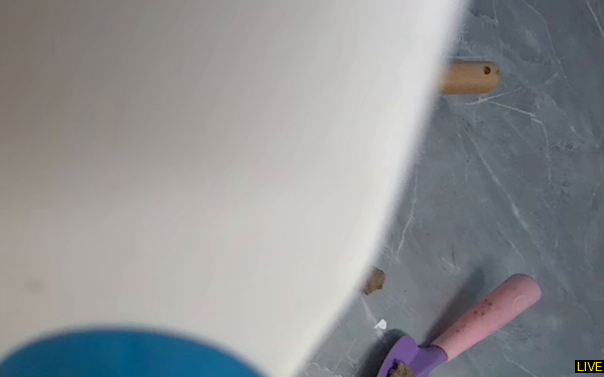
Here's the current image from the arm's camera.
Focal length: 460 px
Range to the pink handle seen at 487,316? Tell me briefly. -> Somewhere near 42.1 centimeters.
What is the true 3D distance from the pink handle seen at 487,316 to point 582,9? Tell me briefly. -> It's about 41.6 centimeters.
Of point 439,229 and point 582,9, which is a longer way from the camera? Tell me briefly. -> Point 582,9 sits farther back.
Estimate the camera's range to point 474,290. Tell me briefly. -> 46.6 centimeters or so.
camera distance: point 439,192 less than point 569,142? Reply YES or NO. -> YES
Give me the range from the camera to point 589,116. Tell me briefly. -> I'd estimate 67.0 centimeters.
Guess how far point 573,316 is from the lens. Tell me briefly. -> The camera is 58.7 centimeters from point 573,316.
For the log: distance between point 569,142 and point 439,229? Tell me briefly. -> Approximately 25.7 centimeters.
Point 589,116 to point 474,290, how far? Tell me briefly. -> I get 30.2 centimeters.
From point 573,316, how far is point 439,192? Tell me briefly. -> The distance is about 25.0 centimeters.
